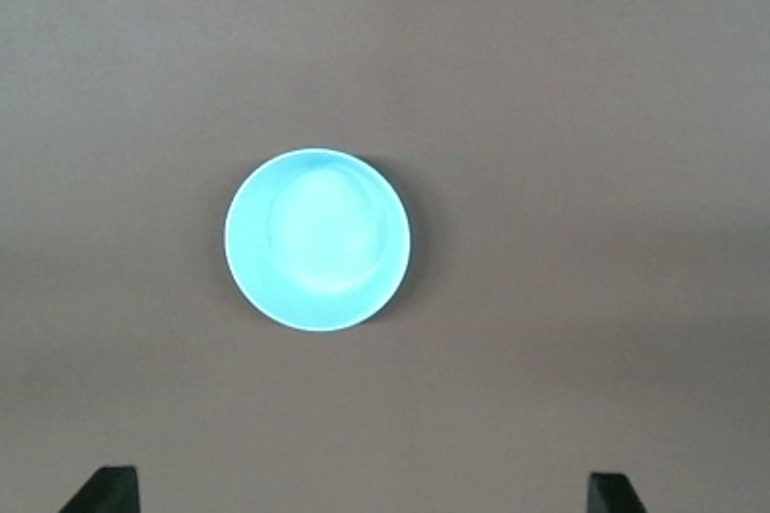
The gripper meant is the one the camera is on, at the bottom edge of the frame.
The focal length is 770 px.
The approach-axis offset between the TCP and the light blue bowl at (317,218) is 37.2 cm.
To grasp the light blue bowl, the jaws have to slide left.
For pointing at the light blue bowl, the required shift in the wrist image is up.
